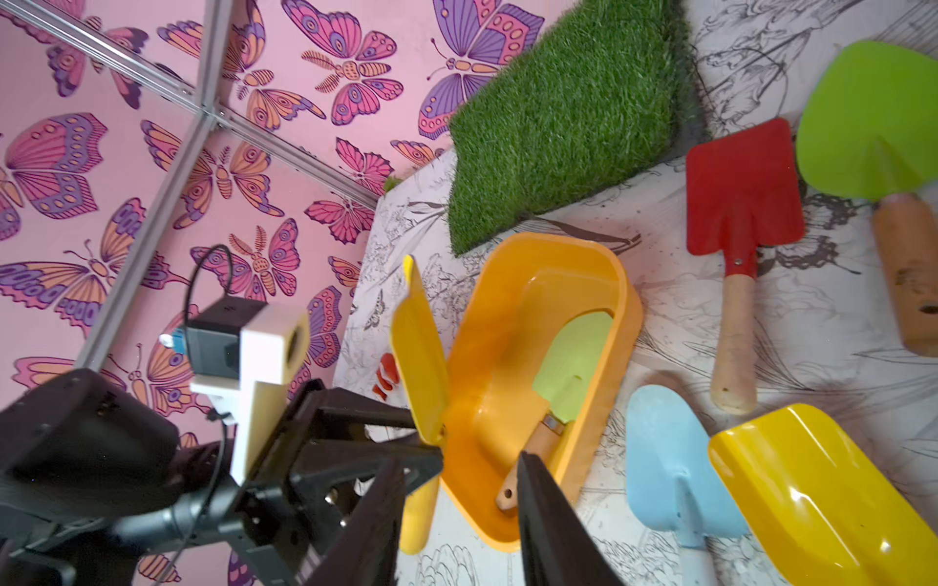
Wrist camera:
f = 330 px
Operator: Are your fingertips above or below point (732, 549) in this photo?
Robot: Above.
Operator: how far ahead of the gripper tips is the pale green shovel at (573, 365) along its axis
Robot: Around 7.3 in.
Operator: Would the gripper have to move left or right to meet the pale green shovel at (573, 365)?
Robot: Right.
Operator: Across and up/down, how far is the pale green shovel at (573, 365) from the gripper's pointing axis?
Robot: Right by 4.1 in, down by 4.4 in.
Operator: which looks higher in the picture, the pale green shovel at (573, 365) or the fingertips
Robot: The pale green shovel at (573, 365).
